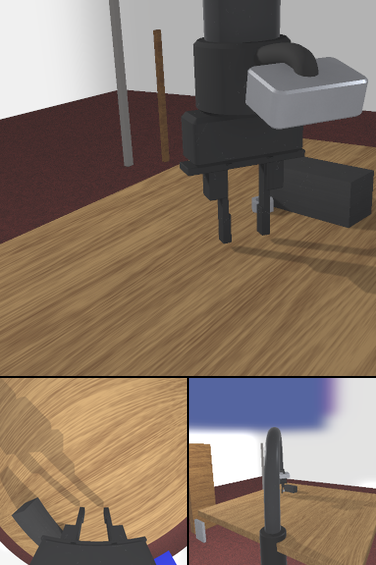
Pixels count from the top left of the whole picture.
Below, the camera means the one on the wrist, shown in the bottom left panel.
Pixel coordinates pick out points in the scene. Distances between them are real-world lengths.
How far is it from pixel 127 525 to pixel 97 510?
2.63 inches

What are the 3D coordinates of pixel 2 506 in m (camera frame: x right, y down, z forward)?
(-0.217, 0.084, 0.153)

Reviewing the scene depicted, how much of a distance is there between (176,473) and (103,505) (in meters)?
0.135

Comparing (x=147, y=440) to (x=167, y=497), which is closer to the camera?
(x=147, y=440)

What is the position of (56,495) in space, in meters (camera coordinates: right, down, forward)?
(-0.056, 0.036, 0.138)

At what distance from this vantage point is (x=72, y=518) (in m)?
0.148

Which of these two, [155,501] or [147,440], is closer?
[147,440]

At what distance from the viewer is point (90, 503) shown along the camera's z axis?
140mm

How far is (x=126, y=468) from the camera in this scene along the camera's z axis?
126mm

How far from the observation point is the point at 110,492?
135mm

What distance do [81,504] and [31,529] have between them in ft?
0.285

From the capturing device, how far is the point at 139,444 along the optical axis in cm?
11.8

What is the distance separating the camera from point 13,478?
0.134 meters

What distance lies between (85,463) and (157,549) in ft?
9.658

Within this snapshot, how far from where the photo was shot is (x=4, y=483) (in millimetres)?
137

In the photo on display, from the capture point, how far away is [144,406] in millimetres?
104
